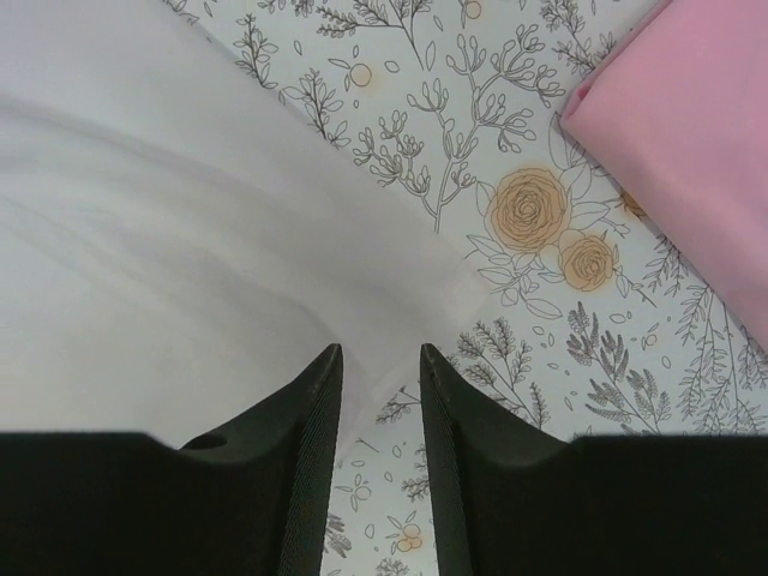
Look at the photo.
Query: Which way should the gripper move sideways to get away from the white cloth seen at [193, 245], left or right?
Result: right
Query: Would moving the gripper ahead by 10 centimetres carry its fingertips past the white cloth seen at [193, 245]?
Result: yes
